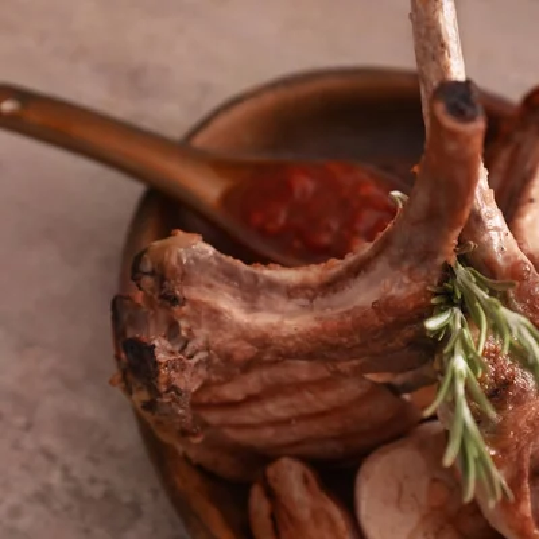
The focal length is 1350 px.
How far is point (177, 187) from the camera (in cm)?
45.3
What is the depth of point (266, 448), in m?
0.409
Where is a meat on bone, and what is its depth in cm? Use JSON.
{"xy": [297, 325], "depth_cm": 36.9}
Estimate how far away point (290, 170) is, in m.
0.464
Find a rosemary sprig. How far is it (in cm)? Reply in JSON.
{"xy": [469, 367], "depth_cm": 34.6}
